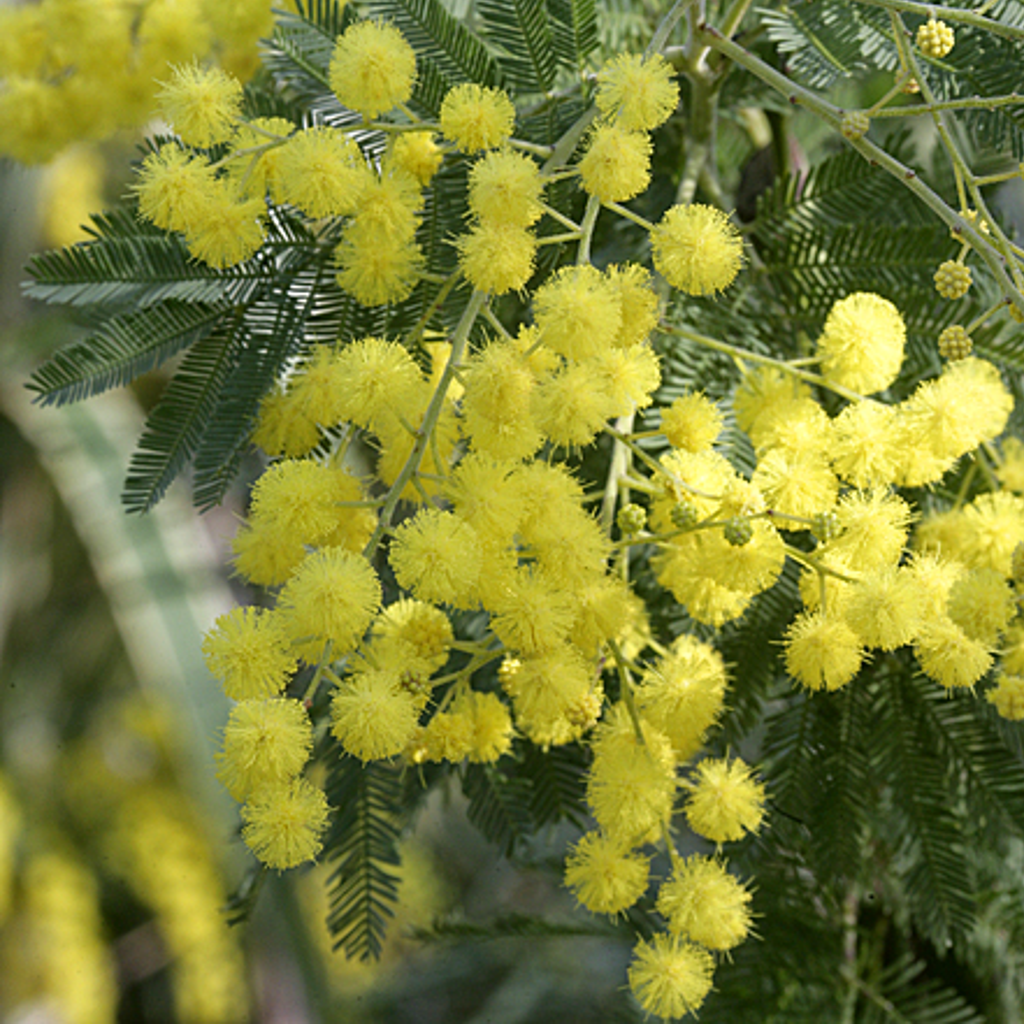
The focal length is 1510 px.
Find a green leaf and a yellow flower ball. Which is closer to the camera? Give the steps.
Green leaf: at (361, 851), depth ≈ 16.4 cm
Yellow flower ball: at (372, 68), depth ≈ 12.9 cm
Compare the depths: 12.9 < 16.4
Closer to the camera: yellow flower ball
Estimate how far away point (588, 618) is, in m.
0.128
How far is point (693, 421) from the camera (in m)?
0.138
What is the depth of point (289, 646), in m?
0.121
